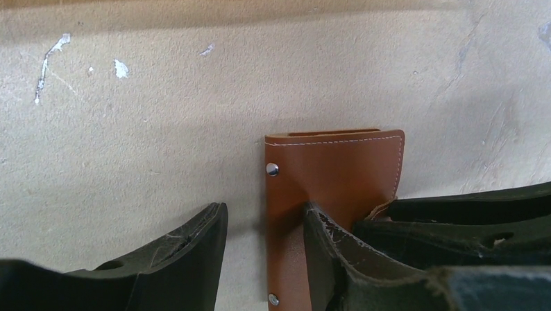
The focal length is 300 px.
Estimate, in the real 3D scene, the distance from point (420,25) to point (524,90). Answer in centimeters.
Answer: 10.4
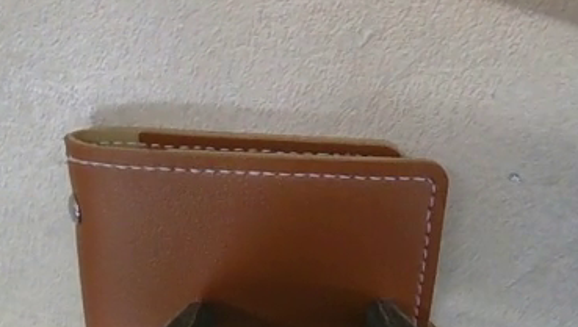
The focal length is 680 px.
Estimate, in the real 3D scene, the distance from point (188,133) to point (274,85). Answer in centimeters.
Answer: 2.2
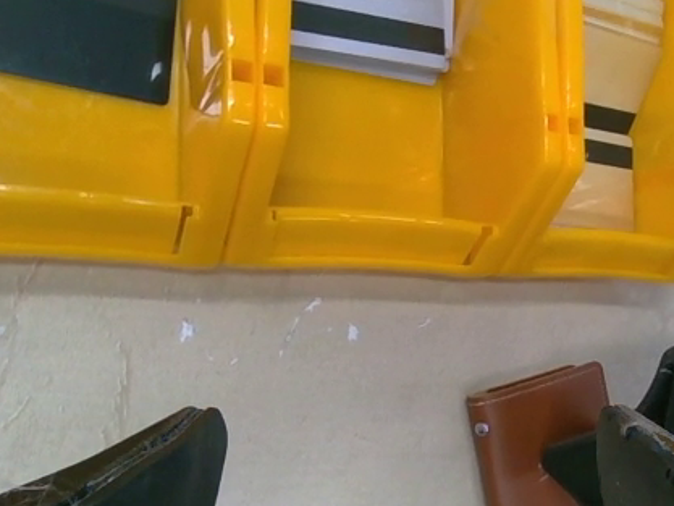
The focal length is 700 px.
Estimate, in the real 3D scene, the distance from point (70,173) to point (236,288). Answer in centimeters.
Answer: 7.4
